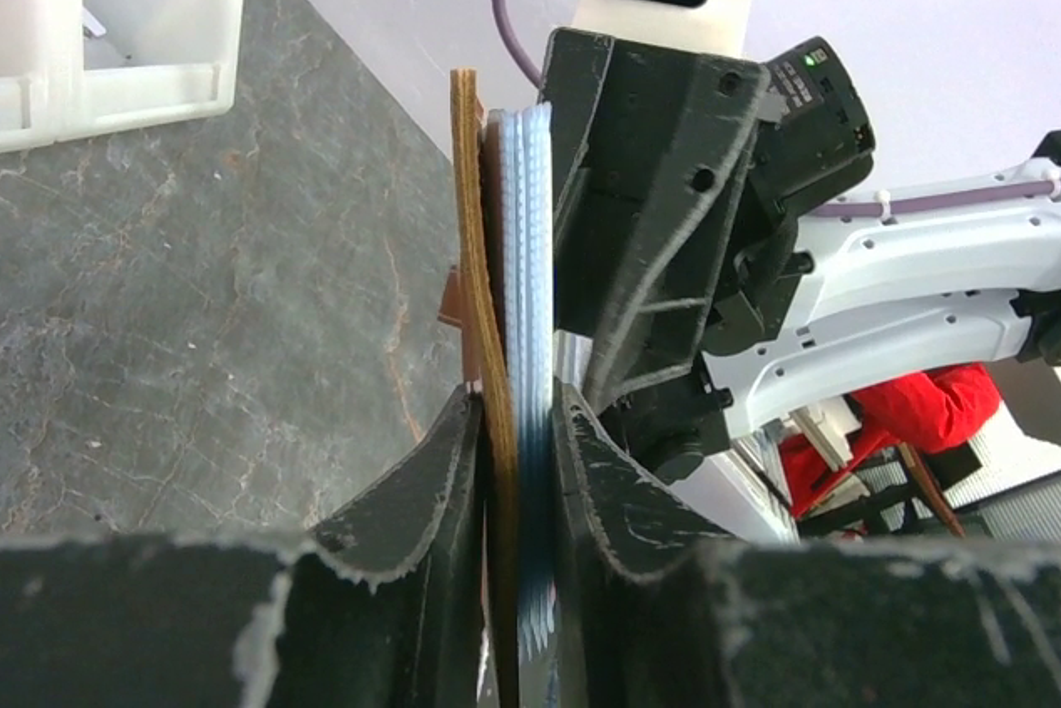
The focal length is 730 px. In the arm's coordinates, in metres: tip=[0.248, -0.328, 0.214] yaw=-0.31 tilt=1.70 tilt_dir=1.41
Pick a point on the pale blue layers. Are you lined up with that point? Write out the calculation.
Pale blue layers: pixel (531, 240)
Where the gripper would land, going straight down: (54, 689)
Gap right in the picture ≈ -0.032 m (measured parallel to the ground, though from here the point appears right of the landing spot)
Gap up in the picture ≈ -0.008 m (measured parallel to the ground, though from here the point appears above the landing spot)
Picture right, in the arm's axes = (cos(yaw), sin(yaw)) = (cos(-0.31), sin(-0.31)) = (0.952, -0.305)
Picture up, in the arm's axes = (-sin(yaw), cos(yaw)) = (0.305, 0.952)
Move = gap right * picture right + gap up * picture up = -0.032 * (0.952, -0.305) + (-0.008) * (0.305, 0.952) = (-0.033, 0.002) m
Target = tip + move = (0.248, -0.328) + (-0.033, 0.002) = (0.215, -0.326) m
Length of the move = sqrt((-0.033)^2 + 0.002^2) = 0.033 m
Lined up (within 0.02 m)? 0.033 >= 0.02, so no
